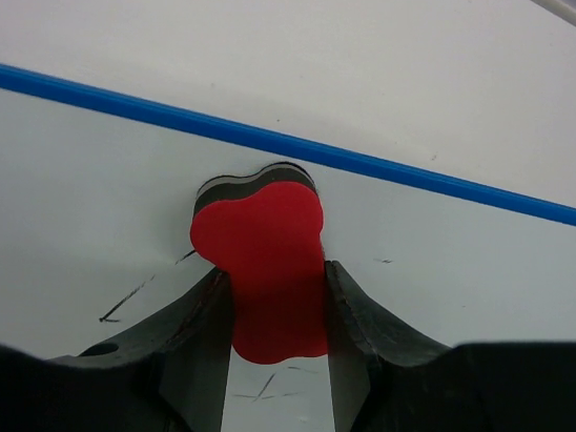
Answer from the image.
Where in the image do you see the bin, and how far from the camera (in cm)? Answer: I can't find the bin in this picture.
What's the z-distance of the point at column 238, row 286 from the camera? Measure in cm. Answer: The picture puts the point at column 238, row 286 at a depth of 13.1 cm.
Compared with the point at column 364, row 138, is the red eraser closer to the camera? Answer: yes
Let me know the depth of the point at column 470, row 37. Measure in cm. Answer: The z-distance from the camera to the point at column 470, row 37 is 36.4 cm.
